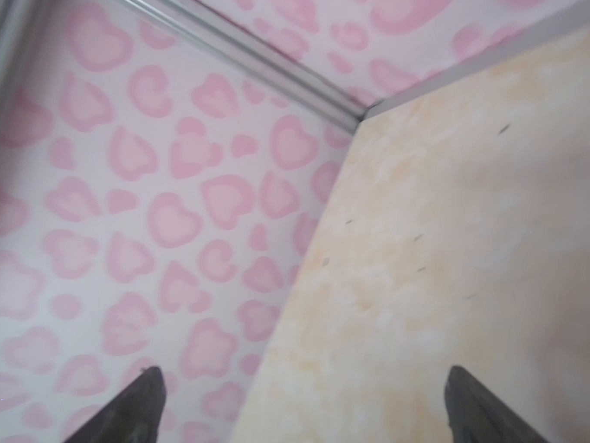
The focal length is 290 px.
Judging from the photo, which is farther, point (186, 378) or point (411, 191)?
point (186, 378)

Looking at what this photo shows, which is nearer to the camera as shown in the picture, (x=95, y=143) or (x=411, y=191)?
(x=411, y=191)

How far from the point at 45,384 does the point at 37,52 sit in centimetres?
39.6

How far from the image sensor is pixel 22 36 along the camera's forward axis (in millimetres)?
330

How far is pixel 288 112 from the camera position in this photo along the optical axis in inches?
16.21

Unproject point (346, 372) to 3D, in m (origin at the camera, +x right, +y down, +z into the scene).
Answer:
(0.032, 0.086, 0.178)

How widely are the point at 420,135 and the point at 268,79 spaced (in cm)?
25.9

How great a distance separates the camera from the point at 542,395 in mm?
82

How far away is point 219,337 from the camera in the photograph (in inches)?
17.27

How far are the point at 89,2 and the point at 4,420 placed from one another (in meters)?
0.513

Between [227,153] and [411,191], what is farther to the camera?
[227,153]

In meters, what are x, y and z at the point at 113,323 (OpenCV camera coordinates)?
(-0.250, 0.131, 0.409)

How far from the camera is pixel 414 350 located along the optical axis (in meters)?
0.133

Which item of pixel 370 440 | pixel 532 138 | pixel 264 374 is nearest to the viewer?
pixel 532 138

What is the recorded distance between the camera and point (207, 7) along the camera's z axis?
0.341m

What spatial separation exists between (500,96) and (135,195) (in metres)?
0.402

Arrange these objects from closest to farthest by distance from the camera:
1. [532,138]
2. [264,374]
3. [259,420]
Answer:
[532,138] → [259,420] → [264,374]

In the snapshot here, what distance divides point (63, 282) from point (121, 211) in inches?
4.51

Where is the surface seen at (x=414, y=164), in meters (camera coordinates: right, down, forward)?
(0.078, -0.034, 0.186)

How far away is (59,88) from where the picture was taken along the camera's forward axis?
35.4 centimetres

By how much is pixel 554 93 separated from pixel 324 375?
0.191 metres

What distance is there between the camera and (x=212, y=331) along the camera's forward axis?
0.436 metres

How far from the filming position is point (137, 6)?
0.342 metres
